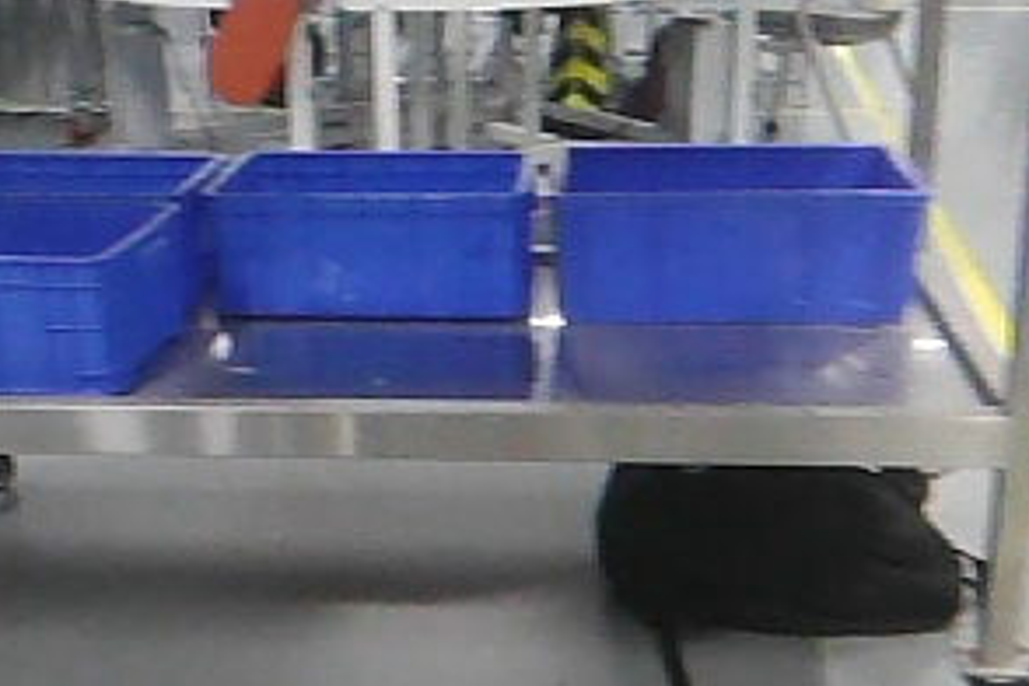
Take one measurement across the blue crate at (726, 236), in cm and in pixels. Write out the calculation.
Physical span ≈ 43.3 cm
Edges: (561, 236), (922, 236)
Span in pixels = 922 - 561 = 361 px
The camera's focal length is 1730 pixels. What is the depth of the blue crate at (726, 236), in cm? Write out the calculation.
Depth = focal length × physical span / span in pixels = 1730 × 43.3 / 361 = 207.5 cm
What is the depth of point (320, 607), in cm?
228.2
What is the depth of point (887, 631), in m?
2.173
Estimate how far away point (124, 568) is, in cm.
240.2
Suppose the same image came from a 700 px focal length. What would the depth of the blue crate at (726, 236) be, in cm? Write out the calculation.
Depth = focal length × physical span / span in pixels = 700 × 43.3 / 361 = 84.0 cm
